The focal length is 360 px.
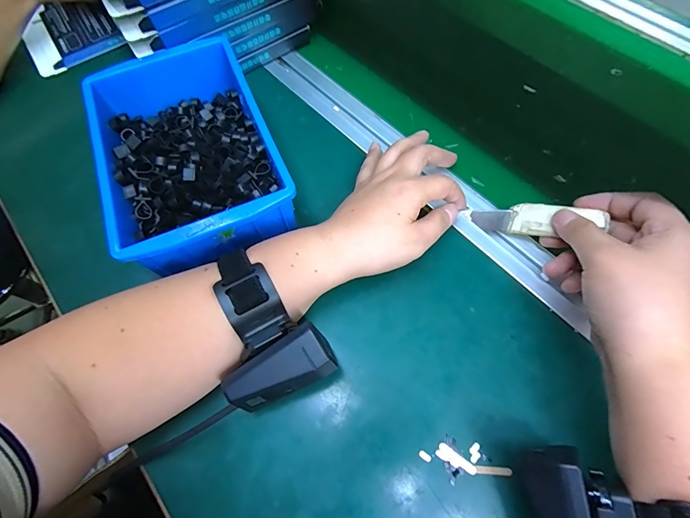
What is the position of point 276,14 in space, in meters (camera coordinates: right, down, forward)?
(-0.073, -0.263, 0.383)

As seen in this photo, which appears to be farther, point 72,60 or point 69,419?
point 72,60

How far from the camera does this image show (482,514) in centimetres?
22.8

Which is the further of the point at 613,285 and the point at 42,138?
the point at 42,138

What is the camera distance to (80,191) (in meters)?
0.36

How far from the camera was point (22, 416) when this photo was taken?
0.19m

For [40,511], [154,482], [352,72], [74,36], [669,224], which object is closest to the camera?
[40,511]

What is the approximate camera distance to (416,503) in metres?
0.23

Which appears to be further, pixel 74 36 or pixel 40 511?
pixel 74 36

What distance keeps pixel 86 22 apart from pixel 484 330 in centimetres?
60.3

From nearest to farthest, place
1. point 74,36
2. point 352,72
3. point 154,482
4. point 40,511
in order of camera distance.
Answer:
point 40,511
point 154,482
point 352,72
point 74,36

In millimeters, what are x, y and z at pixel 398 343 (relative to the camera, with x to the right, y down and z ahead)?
(41, 64, 272)

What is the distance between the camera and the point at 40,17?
44.9 centimetres

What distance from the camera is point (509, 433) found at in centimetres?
24.4

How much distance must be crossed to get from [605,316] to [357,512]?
19.7cm

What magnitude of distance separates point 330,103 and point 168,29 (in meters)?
0.17

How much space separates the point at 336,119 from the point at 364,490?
33.4 centimetres

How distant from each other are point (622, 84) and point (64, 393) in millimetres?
555

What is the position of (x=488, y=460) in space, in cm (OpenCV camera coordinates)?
(9.6, 13.5, 23.9)

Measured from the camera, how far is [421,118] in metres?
0.37

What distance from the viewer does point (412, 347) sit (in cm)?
27.1

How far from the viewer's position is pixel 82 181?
0.37 m

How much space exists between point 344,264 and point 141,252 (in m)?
0.14
